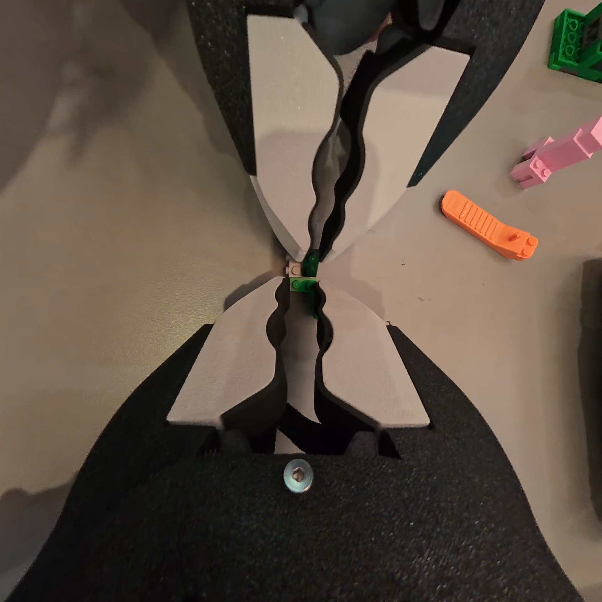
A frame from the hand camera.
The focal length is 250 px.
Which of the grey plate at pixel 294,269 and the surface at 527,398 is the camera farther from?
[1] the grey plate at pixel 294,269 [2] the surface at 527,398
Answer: 2
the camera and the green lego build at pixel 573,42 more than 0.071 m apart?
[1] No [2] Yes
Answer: 2
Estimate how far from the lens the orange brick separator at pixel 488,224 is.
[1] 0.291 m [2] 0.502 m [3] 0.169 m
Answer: 3
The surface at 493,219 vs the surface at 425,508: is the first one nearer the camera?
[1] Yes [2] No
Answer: 2
